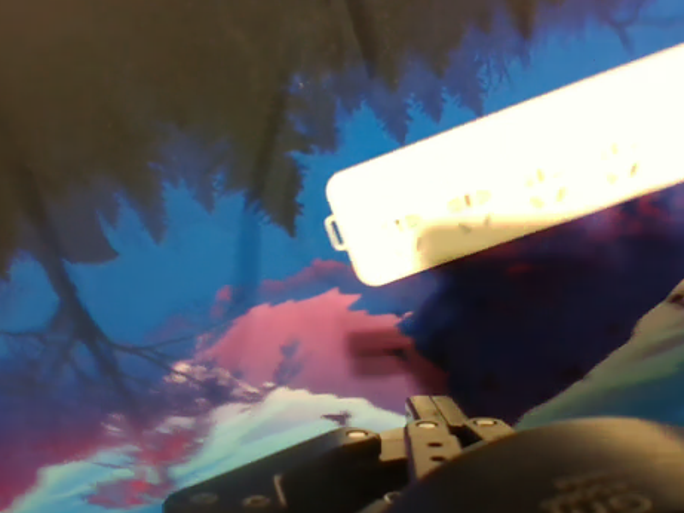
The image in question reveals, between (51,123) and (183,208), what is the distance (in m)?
0.096

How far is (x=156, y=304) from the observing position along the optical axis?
0.433 meters

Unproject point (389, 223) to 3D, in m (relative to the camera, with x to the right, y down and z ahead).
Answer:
(0.028, -0.019, 0.391)

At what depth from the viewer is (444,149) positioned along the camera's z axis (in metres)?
0.384

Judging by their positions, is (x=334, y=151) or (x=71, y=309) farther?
(x=71, y=309)

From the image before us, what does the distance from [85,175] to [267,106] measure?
12.4cm

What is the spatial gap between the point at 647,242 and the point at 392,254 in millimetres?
158

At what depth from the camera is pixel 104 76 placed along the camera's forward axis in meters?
0.405

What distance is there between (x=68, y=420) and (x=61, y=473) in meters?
0.041

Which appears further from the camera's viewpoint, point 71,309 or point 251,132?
point 71,309

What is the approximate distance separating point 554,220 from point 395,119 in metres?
0.110

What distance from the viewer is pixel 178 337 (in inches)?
17.18

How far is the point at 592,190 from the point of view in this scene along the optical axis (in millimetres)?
385

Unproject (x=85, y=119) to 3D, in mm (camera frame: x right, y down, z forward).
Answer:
(-158, -85, 410)

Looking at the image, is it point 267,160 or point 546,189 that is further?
point 267,160

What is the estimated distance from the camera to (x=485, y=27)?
395 mm

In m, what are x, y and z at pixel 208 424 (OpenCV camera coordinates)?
(-0.090, 0.113, 0.448)

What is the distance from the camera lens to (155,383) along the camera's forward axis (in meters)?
0.444

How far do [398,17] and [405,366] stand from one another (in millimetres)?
215

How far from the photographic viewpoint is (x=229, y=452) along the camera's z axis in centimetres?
45.1

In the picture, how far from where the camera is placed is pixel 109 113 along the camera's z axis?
40.9 cm
